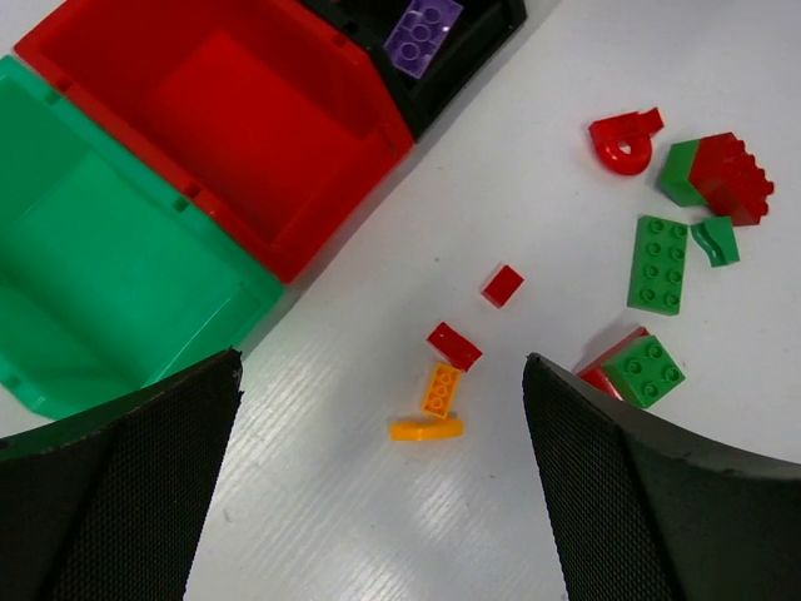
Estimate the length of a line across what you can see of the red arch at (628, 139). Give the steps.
Real size ~ 4.2 cm
Edges: (622, 113), (637, 174)
Apparent size = sqrt((637 - 622)**2 + (174 - 113)**2) = 63 px
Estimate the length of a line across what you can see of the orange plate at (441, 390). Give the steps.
Real size ~ 3.2 cm
Edges: (432, 416), (449, 366)
Apparent size = sqrt((449 - 432)**2 + (416 - 366)**2) = 53 px
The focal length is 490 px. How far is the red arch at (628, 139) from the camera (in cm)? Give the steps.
Depth = focal length * real size / apparent size = 490 * 4.2 / 63 = 32.7 cm
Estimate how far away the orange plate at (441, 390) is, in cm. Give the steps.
Depth = focal length * real size / apparent size = 490 * 3.2 / 53 = 29.6 cm
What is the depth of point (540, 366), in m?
0.13
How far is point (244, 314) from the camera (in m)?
0.28
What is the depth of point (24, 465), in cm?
6.6
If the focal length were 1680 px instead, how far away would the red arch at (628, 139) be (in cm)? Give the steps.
Depth = focal length * real size / apparent size = 1680 * 4.2 / 63 = 112.0 cm
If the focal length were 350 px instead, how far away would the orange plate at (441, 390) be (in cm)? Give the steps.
Depth = focal length * real size / apparent size = 350 * 3.2 / 53 = 21.1 cm
